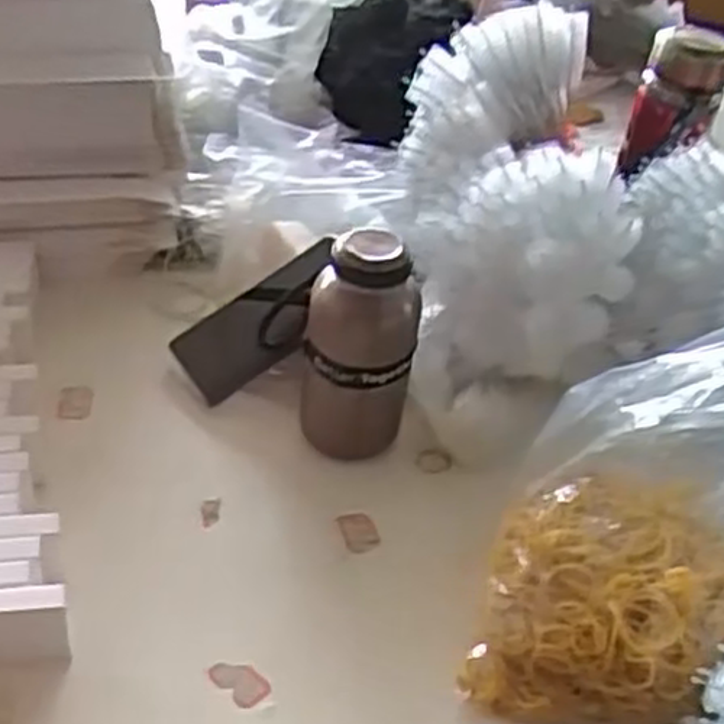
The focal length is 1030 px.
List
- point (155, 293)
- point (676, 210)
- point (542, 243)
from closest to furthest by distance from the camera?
point (542, 243) < point (676, 210) < point (155, 293)

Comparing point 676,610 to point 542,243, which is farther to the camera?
point 542,243

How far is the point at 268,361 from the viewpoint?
770 mm

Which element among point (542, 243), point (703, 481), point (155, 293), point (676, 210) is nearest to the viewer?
point (703, 481)

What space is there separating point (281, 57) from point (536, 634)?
68.5cm

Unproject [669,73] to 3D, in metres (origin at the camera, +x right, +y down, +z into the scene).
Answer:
(0.240, -0.224, 0.843)

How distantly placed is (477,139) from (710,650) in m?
0.410

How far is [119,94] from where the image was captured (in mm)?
840

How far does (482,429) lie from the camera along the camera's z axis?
75.1 centimetres

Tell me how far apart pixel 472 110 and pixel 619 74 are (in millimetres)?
493

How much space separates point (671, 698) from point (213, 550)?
0.987ft

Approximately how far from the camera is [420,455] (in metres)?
0.753

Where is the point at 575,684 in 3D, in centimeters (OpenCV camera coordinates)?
(12.0, 18.2, 57.3)

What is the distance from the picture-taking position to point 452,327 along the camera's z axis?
0.747 m

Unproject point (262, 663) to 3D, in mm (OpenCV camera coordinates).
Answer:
(-60, 183, 606)

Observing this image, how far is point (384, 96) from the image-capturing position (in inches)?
40.33

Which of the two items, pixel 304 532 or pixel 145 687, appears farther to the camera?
pixel 304 532

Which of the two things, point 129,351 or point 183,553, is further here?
point 129,351

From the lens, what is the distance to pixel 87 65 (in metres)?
0.881

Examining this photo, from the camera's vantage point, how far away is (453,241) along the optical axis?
0.766 metres

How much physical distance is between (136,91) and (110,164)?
0.065 m

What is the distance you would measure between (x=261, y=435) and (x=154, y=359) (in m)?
0.113

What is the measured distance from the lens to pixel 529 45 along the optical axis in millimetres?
842
